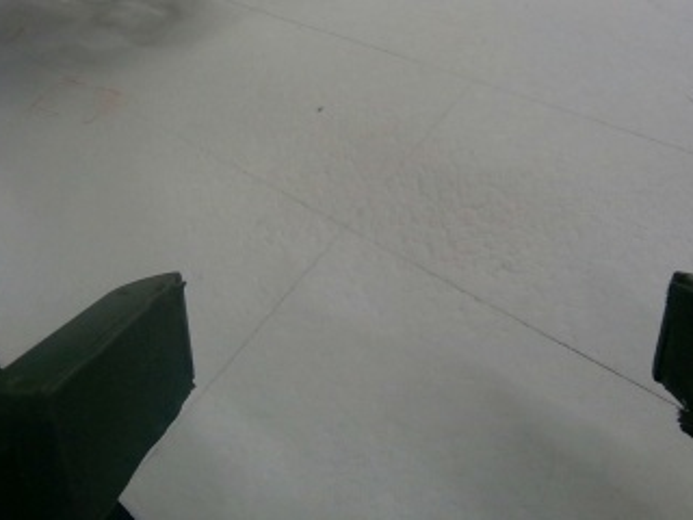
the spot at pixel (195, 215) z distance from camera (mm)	193
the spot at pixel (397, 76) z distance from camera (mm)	215
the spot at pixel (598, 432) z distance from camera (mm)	125
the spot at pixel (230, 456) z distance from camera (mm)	141
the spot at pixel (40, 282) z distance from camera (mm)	189
